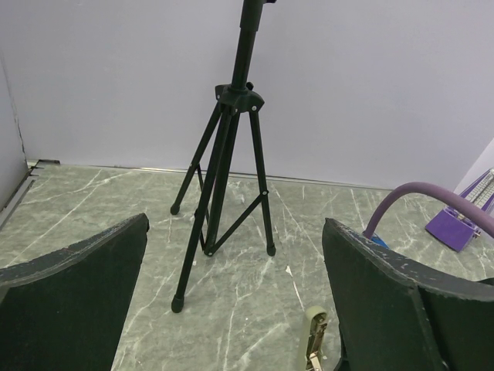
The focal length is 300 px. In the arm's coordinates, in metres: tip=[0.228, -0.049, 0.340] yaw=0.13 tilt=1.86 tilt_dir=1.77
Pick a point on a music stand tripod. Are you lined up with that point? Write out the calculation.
Music stand tripod: pixel (225, 178)
Where the gripper would land if it went straight down: below the picture
Gap right in the picture ≈ 0.002 m
Gap up in the picture ≈ 0.276 m
Picture right, in the arm's axes = (cos(yaw), sin(yaw)) = (cos(0.13), sin(0.13)) = (0.992, 0.130)
Picture up, in the arm's axes = (-sin(yaw), cos(yaw)) = (-0.130, 0.992)
Move = gap right * picture right + gap up * picture up = 0.002 * (0.992, 0.130) + 0.276 * (-0.130, 0.992) = (-0.034, 0.274) m
New position = tip + move = (0.228, -0.049) + (-0.034, 0.274) = (0.194, 0.225) m
Length of the move = sqrt((-0.034)^2 + 0.274^2) = 0.276 m
Lined up (within 0.02 m)? 0.276 >= 0.02, so no
